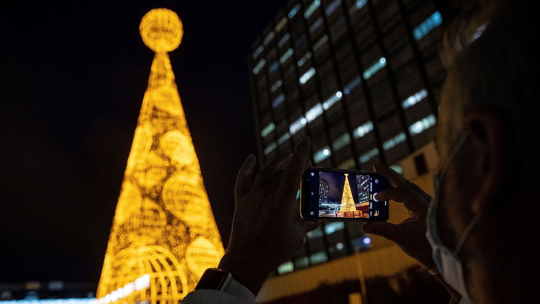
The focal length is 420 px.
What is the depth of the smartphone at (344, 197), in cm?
71.2
